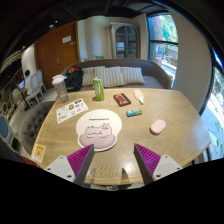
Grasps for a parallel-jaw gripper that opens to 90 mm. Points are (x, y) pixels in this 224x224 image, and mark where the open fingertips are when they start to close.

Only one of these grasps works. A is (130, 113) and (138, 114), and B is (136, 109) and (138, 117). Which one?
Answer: B

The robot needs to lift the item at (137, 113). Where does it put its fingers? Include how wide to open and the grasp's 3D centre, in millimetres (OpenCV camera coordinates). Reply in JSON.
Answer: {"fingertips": [[132, 109], [136, 118]], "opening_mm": 70, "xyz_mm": [121, 12, 462]}

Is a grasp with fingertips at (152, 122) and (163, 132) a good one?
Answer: Yes

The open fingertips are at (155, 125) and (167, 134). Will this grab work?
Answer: No

